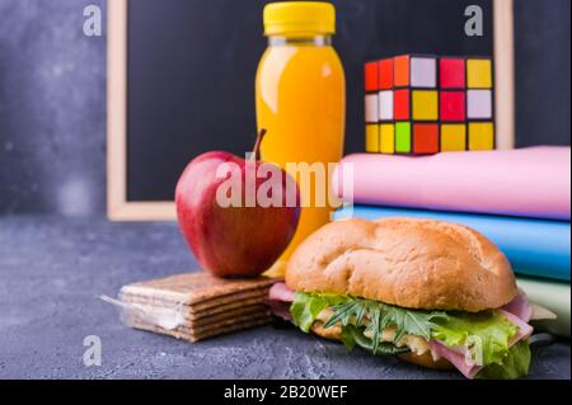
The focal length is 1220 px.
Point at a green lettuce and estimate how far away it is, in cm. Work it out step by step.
Location: (417, 324)
Edge pixels: (292, 306), (529, 357)
Size in pixels = √((529 − 292)² + (357 − 306)²) = 242 px
Actual size ≈ 12.2 cm
Distance = focal length × actual size ÷ size in pixels = 1220 × 12.2 ÷ 242 = 61.5 cm
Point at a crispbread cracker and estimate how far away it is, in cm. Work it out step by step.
Location: (195, 287)
Edge pixels: (121, 291), (276, 281)
Size in pixels = √((276 − 121)² + (291 − 281)²) = 155 px
Actual size ≈ 8.9 cm
Distance = focal length × actual size ÷ size in pixels = 1220 × 8.9 ÷ 155 = 70.1 cm
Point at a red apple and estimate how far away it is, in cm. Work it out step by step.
Location: (238, 221)
Edge pixels: (198, 156), (268, 267)
Size in pixels = √((268 − 198)² + (267 − 156)²) = 131 px
Actual size ≈ 7.7 cm
Distance = focal length × actual size ÷ size in pixels = 1220 × 7.7 ÷ 131 = 71.7 cm
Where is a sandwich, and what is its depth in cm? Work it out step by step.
Location: (412, 295)
Edge pixels: (287, 267), (549, 315)
Size in pixels = √((549 − 287)² + (315 − 267)²) = 266 px
Actual size ≈ 13.7 cm
Distance = focal length × actual size ÷ size in pixels = 1220 × 13.7 ÷ 266 = 62.8 cm
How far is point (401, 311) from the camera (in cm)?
62.4
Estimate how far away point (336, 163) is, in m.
0.855
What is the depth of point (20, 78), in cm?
82.9
